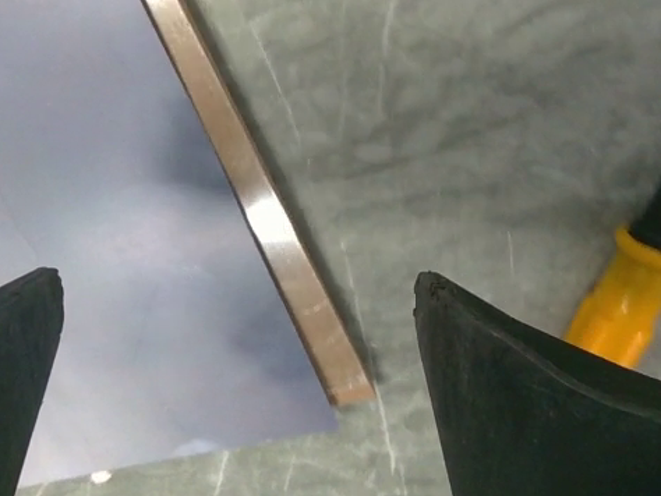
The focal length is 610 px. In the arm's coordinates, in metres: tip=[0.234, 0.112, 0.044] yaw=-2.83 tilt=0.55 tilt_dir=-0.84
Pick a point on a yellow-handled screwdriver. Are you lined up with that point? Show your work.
Yellow-handled screwdriver: at (611, 330)
Spot straight below the gripper: (269, 227)
Gap right in the picture ≈ 0.094 m
Gap up in the picture ≈ -0.015 m
Picture right, in the arm's axes = (cos(yaw), sin(yaw)) = (cos(-2.83), sin(-2.83)) = (-0.952, -0.307)
Picture up, in the arm's axes = (-sin(yaw), cos(yaw)) = (0.307, -0.952)
Move = gap right × picture right + gap up × picture up = 0.094 × (-0.952, -0.307) + (-0.015) × (0.307, -0.952) = (-0.094, -0.015) m
Target = tip + move = (0.234, 0.112) + (-0.094, -0.015) = (0.140, 0.097) m
Distance to move = √((-0.094)² + (-0.015)²) = 0.095 m
Lined up (within 0.02 m)? 0.095 ≥ 0.02, so no
